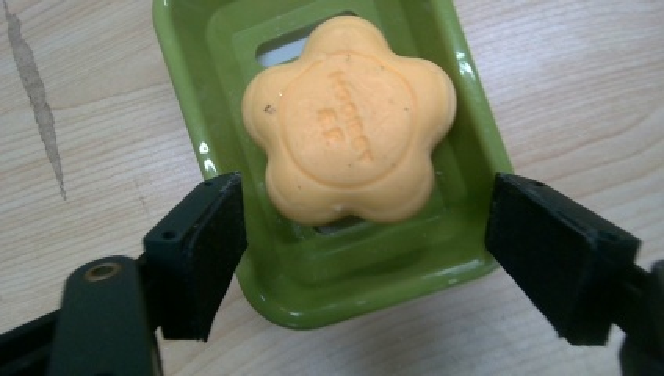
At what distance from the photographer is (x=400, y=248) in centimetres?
13.1

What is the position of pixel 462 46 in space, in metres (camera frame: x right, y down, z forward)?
(0.040, -0.044, 0.104)

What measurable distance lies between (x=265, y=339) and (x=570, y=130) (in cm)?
15.1

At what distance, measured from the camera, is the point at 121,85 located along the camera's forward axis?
0.150 meters

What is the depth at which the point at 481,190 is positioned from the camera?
103mm

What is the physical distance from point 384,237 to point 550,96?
86 millimetres

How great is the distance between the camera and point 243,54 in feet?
0.458

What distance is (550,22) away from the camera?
0.435 ft

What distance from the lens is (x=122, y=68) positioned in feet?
0.493

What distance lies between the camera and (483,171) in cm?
10.6

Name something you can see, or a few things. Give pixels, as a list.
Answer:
- orange flower-shaped soap [348,118]
- green soap dish [462,102]

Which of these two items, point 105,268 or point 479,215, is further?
point 479,215

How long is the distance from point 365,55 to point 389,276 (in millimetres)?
67

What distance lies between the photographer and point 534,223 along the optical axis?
0.226ft

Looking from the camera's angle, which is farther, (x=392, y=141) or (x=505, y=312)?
(x=505, y=312)

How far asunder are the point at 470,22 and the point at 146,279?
0.143m

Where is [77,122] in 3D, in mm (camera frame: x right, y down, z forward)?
(-115, -30, 153)
